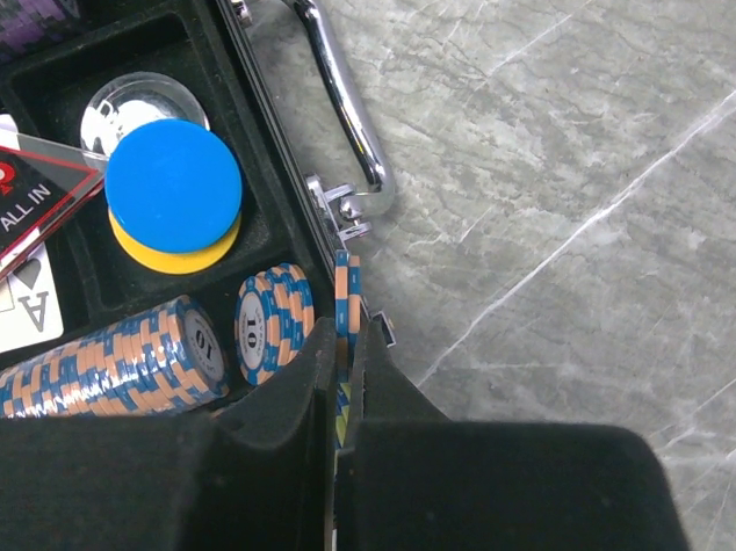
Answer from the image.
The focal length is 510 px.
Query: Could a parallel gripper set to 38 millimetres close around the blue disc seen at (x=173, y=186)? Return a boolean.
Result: false
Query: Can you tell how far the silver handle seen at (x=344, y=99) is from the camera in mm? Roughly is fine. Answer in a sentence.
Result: The camera is separated from the silver handle seen at (x=344, y=99) by 203 millimetres.
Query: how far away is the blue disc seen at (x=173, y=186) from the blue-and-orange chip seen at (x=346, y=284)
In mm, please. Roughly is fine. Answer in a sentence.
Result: The blue-and-orange chip seen at (x=346, y=284) and the blue disc seen at (x=173, y=186) sit about 89 millimetres from each other.
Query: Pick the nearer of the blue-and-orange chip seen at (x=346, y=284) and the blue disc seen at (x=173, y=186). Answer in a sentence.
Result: Of the blue-and-orange chip seen at (x=346, y=284) and the blue disc seen at (x=173, y=186), the one in front from the camera's view is the blue-and-orange chip.
